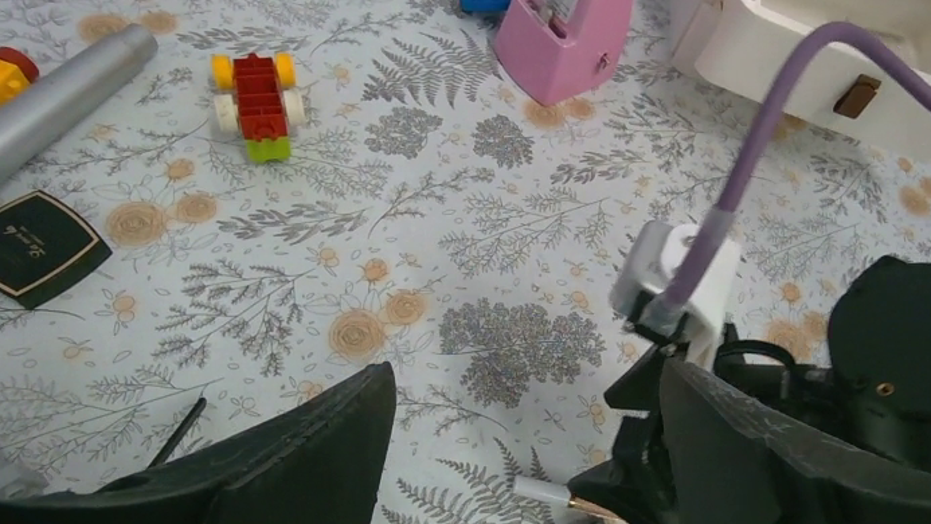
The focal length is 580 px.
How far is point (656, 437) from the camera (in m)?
0.25
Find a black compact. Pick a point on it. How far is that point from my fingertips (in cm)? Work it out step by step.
Where the fingertips would meet: pixel (526, 374), depth: about 14.9 cm
Black compact: pixel (30, 247), depth: about 37.8 cm
Ahead = object depth - fingertip depth = 37.8 - 14.9 = 22.9 cm
Right of the fingertips: about -33.2 cm
Down from the fingertips: about -5.4 cm
Distance = sqrt(ahead^2 + right^2 + down^2) = sqrt(22.9^2 + (-33.2)^2 + (-5.4)^2) = 40.7 cm
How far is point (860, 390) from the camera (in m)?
0.19
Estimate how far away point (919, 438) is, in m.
0.19
